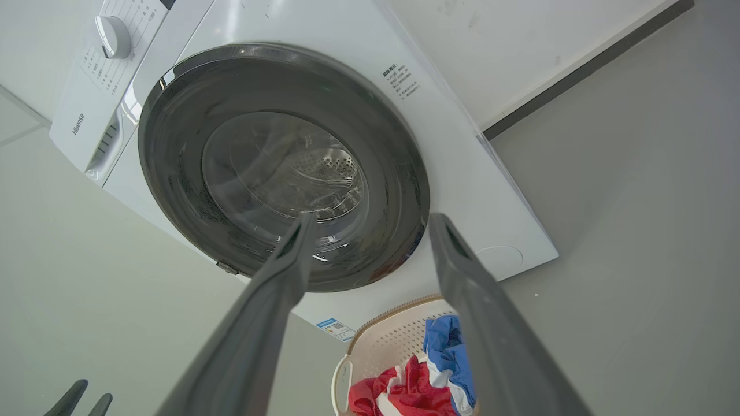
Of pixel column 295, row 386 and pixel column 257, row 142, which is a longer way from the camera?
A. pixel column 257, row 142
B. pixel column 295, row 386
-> B. pixel column 295, row 386
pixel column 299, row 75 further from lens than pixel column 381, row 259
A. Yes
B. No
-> B. No
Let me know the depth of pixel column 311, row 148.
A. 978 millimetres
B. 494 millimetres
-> B. 494 millimetres
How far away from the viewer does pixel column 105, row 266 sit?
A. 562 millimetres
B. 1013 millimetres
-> B. 1013 millimetres
